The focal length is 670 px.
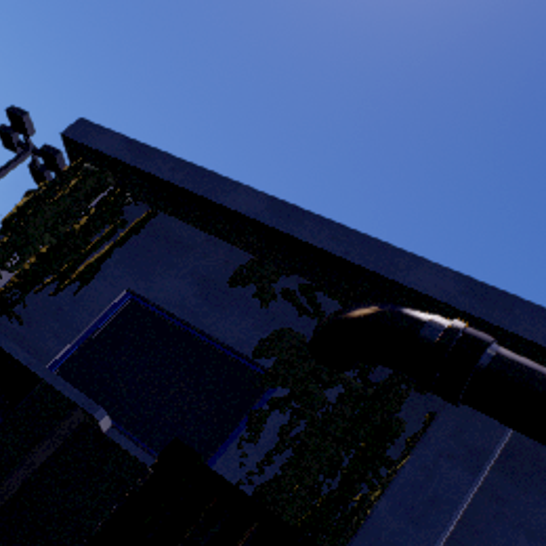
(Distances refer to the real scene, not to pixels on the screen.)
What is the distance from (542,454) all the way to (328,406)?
3.30 metres

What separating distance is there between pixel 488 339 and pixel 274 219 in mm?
4684

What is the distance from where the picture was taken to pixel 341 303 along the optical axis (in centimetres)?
1349

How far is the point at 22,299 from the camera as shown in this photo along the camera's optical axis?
13.7 metres

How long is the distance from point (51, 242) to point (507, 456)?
31.7 feet

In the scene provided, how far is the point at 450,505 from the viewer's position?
33.9 ft

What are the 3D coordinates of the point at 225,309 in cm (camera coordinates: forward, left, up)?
(1352, 103, -77)

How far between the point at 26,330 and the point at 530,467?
372 inches

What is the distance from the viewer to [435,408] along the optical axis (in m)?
12.0

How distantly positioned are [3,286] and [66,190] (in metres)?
2.75

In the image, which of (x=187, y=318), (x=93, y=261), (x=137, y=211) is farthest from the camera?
(x=137, y=211)

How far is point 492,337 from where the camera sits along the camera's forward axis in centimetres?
1192

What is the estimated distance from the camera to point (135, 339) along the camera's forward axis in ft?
43.5

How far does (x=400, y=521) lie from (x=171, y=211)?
8.30 metres

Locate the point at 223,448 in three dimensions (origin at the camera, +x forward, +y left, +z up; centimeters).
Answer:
(1156, 92, -306)

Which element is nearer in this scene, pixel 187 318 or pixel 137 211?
pixel 187 318

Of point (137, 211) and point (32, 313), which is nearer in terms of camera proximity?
point (32, 313)

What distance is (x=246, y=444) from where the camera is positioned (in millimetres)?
11547

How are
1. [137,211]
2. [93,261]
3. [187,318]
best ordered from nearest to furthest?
[187,318] < [93,261] < [137,211]

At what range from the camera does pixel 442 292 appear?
39.9 ft

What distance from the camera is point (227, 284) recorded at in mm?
13973

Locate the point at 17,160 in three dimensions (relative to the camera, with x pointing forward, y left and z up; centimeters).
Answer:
(1668, 667, 291)
